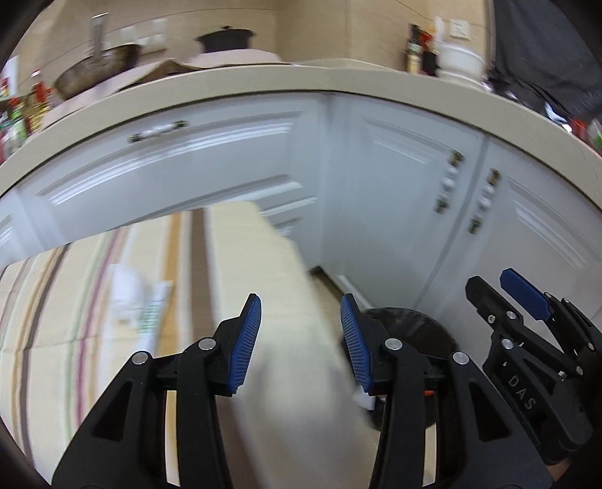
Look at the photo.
Question: Is the bin at pixel (406, 331) farther from the camera than the spot at (305, 250), or is it the other way around? Use a full sentence.
Answer: Of the bin at pixel (406, 331) and the spot at (305, 250), the one sitting further away is the spot at (305, 250).

Question: Tell me how far into the scene the spot at (461, 269) sits, measured from the camera. A rough figure will do. Use a full sentence.
Answer: From where the picture was taken, the spot at (461, 269) is about 15 inches away.

Question: Distance of the spot at (271, 336) from the lens? A rough figure will do. Use a full sentence.
Answer: From the viewpoint of this photo, the spot at (271, 336) is 7 inches away.

